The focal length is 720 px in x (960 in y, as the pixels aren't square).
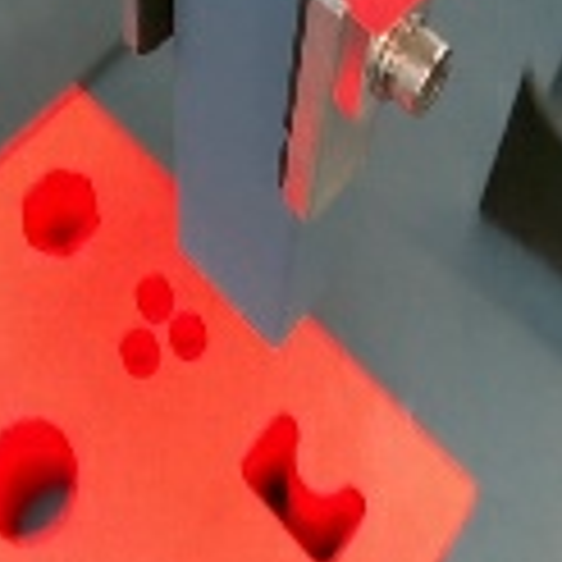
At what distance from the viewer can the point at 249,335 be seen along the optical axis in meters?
0.293

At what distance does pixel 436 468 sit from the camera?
10.82 inches

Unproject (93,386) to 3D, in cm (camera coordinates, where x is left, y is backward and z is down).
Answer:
(7.4, -27.9, 3.1)

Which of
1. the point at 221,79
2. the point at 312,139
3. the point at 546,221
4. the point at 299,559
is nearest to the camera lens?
the point at 312,139

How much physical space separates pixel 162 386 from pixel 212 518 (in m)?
0.045

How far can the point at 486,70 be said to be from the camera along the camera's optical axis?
43.6cm

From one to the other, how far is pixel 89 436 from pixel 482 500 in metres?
0.170

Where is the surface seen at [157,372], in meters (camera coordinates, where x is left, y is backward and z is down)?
(0.049, -0.283, 0.027)

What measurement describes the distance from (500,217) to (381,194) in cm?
6.0

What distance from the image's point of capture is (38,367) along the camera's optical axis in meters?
0.281

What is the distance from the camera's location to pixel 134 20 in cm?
14.3

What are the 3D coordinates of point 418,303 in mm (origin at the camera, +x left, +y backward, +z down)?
(-66, -365, 8)

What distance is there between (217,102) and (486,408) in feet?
0.742

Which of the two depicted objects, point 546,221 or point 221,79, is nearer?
point 221,79

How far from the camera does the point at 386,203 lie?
1.281 ft

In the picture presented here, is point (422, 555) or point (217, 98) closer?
point (217, 98)

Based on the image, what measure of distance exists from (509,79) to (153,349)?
0.846 feet

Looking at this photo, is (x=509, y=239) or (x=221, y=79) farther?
(x=509, y=239)

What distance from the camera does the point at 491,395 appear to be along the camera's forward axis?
34.6 cm

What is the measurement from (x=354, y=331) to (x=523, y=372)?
79mm

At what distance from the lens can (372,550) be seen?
0.260 m

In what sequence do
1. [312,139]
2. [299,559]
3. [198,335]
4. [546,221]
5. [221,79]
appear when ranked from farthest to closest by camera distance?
[546,221] > [198,335] > [299,559] > [221,79] > [312,139]

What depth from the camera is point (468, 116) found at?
42.0 cm
